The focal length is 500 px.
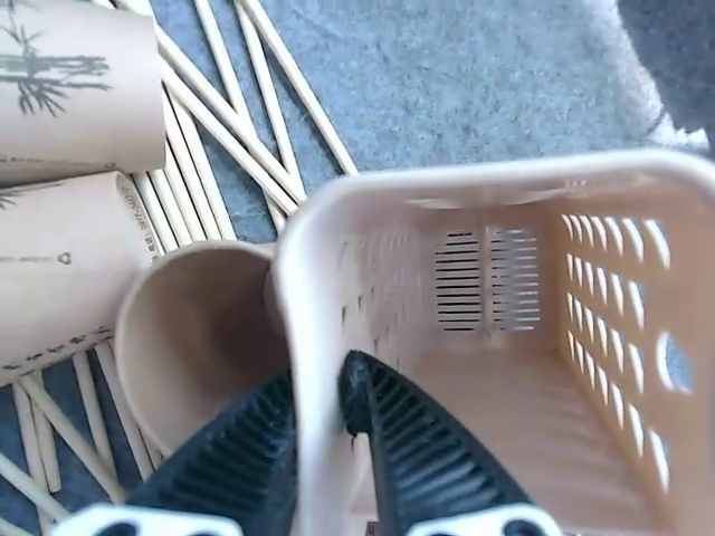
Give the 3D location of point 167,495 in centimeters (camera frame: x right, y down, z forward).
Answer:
(-3.2, 3.6, 8.0)

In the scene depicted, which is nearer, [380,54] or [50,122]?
[50,122]

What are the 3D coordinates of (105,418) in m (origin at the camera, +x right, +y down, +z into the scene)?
(-0.115, 0.065, 0.219)

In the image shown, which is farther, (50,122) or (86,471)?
(86,471)

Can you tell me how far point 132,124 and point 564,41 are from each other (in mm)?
202

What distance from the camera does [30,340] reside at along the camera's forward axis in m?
0.151

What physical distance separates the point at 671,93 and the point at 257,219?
8.73 inches

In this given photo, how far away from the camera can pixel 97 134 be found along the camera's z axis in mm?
159

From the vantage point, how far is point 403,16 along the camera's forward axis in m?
0.230

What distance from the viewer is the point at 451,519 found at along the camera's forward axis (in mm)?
75

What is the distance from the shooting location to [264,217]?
224 millimetres

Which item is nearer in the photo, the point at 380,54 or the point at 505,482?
the point at 505,482

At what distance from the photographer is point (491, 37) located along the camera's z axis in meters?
0.240

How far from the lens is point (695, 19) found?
26.2 centimetres

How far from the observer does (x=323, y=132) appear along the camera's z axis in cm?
22.7

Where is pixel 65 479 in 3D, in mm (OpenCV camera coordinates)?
(-132, 92, 218)

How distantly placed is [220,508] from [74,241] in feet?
0.356

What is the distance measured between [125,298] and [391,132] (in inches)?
5.36

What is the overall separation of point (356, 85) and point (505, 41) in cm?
7.6

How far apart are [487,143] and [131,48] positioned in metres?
0.157

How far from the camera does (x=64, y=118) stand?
0.153m

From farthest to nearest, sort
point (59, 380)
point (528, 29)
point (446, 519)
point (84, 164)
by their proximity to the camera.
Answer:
point (528, 29)
point (59, 380)
point (84, 164)
point (446, 519)

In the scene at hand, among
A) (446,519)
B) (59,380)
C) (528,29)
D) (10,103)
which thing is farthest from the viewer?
(528,29)
